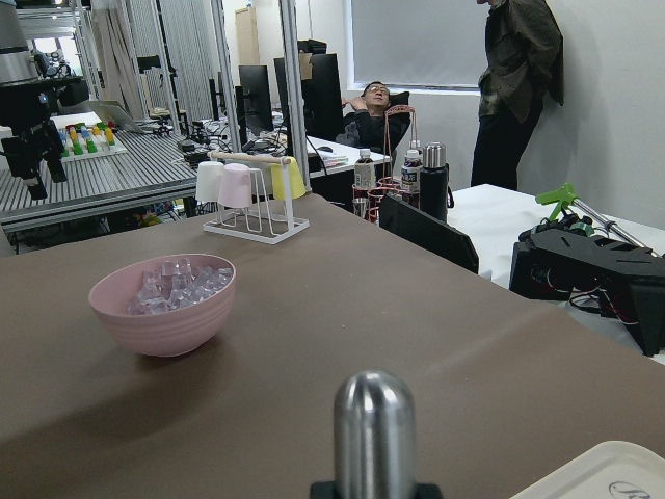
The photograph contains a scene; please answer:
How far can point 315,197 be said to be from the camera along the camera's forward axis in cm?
135.0

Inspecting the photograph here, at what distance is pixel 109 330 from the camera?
626 mm

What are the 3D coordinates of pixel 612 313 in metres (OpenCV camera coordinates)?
(0.495, 0.116, 0.852)

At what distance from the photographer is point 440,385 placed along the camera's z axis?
57.5 cm

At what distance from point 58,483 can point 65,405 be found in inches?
5.16

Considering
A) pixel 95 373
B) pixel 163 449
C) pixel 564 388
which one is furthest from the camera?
pixel 95 373

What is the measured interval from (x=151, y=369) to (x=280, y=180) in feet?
1.777

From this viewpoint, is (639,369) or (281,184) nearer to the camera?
(639,369)

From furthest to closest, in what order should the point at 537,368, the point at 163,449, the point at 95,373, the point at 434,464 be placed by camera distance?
the point at 95,373 → the point at 537,368 → the point at 163,449 → the point at 434,464

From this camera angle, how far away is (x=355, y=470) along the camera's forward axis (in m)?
0.120

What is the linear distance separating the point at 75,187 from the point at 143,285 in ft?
4.429

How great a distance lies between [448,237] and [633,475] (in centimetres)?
54.7

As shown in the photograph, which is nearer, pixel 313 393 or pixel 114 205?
pixel 313 393

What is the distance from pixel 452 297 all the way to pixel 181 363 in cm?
42.0

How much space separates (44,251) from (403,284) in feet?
2.744

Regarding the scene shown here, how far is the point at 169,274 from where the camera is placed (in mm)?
743

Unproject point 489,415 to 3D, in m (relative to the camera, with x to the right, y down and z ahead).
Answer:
(0.169, 0.182, 0.521)

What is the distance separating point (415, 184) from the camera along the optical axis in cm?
130.5

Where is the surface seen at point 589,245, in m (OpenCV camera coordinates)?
(0.460, -0.004, 0.862)

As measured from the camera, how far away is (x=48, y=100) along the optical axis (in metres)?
0.734

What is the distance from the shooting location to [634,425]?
49.2cm

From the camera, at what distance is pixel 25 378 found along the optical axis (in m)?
0.647

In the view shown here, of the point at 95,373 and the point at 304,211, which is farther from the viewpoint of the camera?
the point at 304,211
